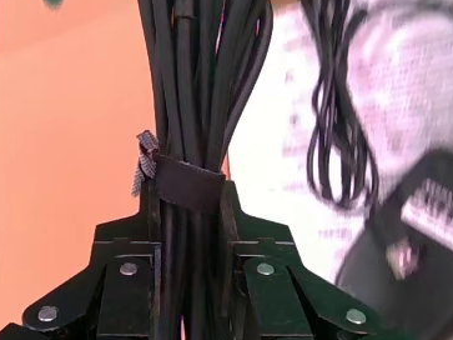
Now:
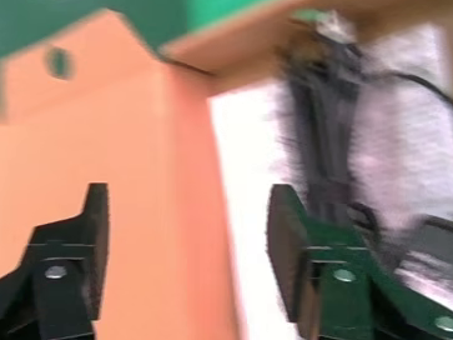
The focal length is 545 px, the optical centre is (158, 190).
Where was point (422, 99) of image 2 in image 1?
[441, 30]
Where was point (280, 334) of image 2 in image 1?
hidden
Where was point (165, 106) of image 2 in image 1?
hidden
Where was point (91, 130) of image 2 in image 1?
[88, 65]
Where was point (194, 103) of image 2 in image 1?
hidden
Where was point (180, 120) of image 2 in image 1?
hidden
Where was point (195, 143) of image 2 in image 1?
hidden
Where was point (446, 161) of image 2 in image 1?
out of view
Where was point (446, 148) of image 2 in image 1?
out of view
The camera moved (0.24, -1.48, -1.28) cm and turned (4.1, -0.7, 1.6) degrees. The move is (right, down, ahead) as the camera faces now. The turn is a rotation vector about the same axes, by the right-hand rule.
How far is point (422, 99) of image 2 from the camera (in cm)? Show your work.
In image 1: (441, 30)
Lens distortion: small
Corrected for the turn = (441, 30) rotated by (-4.1, 0.7, -1.6) degrees = (440, 63)
Disparity in y = 63 - 99 = -36 px
Pixels from centre = 63 - 190 = -127 px
Depth = (focal length × move down - pixels from centre × move ahead) / disparity = (545 × (-1.48) - (-127) × (-1.28)) / (-36) = (-806.6 - 162.56) / (-36) = -969.16 / (-36) = 26.9 cm
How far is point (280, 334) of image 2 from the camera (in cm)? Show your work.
In image 1: hidden, so can't triangulate
Depth by eye ≈ 32.9 cm
